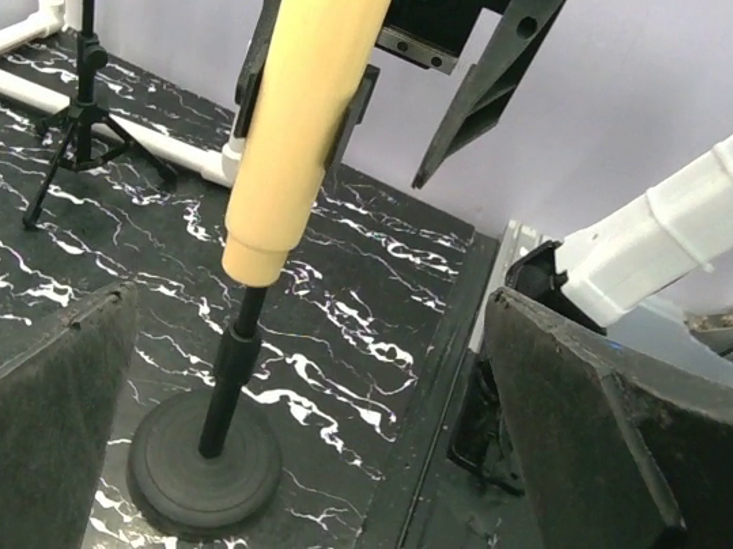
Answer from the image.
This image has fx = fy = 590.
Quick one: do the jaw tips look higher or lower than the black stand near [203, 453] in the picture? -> Higher.
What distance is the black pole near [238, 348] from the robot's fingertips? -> 7.7 in.
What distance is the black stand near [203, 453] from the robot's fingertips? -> 11.8 in.
